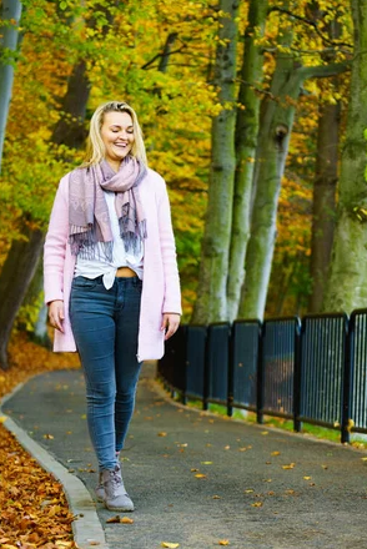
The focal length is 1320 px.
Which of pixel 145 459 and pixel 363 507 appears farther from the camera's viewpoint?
pixel 145 459

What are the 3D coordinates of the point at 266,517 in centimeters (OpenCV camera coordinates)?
(43, 127, 690)

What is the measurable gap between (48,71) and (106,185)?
2417 centimetres

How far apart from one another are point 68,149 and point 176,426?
1089 centimetres

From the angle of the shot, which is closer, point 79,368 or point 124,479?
point 124,479

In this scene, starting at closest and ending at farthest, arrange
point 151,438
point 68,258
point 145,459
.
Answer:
1. point 68,258
2. point 145,459
3. point 151,438

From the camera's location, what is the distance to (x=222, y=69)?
22.5 m

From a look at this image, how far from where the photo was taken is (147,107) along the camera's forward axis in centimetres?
2231

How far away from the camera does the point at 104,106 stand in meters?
6.89

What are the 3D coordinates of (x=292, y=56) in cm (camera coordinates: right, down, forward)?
(196, -391, 2387)

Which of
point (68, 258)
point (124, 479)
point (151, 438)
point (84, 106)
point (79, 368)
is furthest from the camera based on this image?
point (79, 368)

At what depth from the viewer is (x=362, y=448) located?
454 inches

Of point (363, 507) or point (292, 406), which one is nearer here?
point (363, 507)

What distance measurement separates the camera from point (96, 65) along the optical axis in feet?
68.5

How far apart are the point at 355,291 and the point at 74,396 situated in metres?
8.96

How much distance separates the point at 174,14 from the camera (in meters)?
25.6

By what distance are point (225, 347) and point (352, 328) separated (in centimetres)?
589

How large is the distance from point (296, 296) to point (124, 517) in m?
48.3

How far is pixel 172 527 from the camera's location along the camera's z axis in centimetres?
653

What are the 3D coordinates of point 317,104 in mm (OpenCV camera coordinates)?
(2946, -3740, 29163)

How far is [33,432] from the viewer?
13589 mm

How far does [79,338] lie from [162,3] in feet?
47.7

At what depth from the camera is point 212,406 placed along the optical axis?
66.1ft
